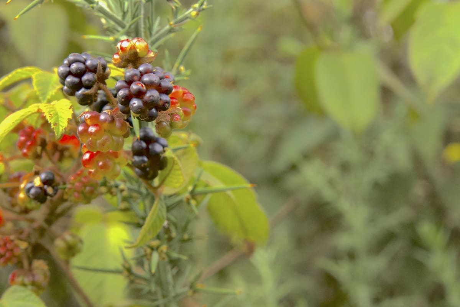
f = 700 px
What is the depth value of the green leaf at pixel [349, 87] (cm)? 39.9
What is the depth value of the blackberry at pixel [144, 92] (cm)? 22.4
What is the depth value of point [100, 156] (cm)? 23.8
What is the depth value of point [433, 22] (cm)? 35.3
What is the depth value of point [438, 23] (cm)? 35.1
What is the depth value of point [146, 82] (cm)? 22.5
